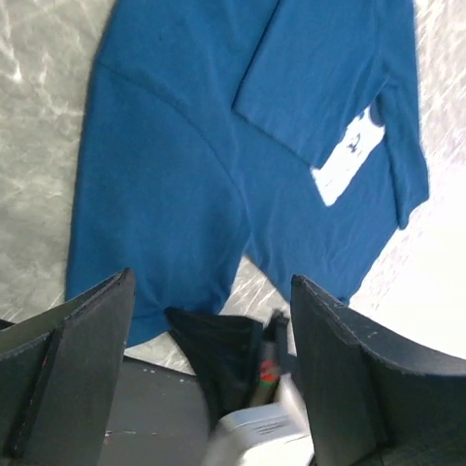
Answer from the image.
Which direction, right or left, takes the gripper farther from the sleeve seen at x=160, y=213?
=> Right
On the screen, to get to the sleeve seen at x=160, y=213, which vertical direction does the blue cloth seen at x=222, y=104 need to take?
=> Down
